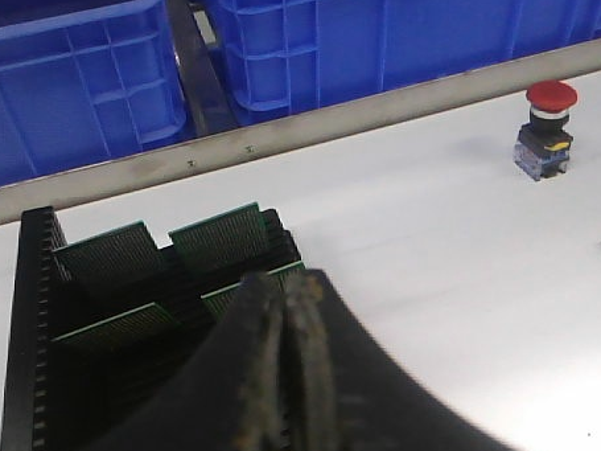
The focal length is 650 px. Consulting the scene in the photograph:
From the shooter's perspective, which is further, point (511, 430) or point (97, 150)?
point (97, 150)

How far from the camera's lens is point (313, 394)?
3.51 inches

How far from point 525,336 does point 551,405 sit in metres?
0.051

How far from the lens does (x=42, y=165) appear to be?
56.9 centimetres

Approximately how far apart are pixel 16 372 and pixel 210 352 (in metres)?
0.288

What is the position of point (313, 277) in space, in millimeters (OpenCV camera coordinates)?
(2, 9, 118)

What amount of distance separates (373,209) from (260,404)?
477 mm

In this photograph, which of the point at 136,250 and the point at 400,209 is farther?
the point at 400,209

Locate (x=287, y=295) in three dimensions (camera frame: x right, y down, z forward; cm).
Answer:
(-0.2, 1.2, 11.5)

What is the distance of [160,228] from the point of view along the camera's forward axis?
555 millimetres

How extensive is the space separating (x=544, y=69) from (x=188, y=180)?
0.379 meters

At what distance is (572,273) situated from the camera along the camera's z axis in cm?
48.2

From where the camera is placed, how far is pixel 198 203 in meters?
0.576

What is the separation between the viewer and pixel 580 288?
470 millimetres

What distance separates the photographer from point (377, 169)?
59.0 cm

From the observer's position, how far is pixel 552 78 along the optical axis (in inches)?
26.55

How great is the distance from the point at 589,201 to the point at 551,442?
22.3 cm

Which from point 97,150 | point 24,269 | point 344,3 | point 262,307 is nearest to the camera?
point 262,307

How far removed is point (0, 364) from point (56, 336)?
12.0cm

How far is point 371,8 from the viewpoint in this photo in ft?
1.815

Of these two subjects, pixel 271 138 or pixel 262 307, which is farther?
pixel 271 138

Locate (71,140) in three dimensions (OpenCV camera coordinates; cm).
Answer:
(-20.0, -7.4, 55.8)

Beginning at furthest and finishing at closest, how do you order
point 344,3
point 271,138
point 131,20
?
1. point 271,138
2. point 344,3
3. point 131,20
